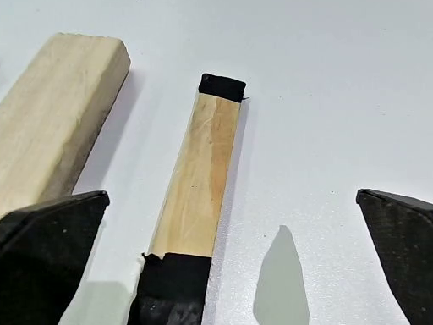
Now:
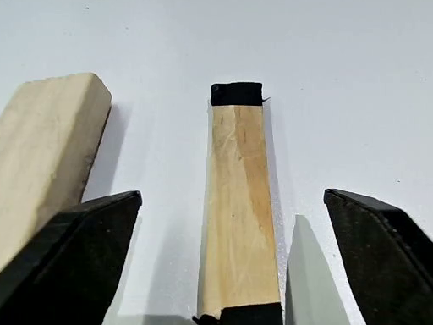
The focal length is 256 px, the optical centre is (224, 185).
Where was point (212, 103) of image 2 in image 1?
[200, 90]
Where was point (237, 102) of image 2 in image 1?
[220, 95]
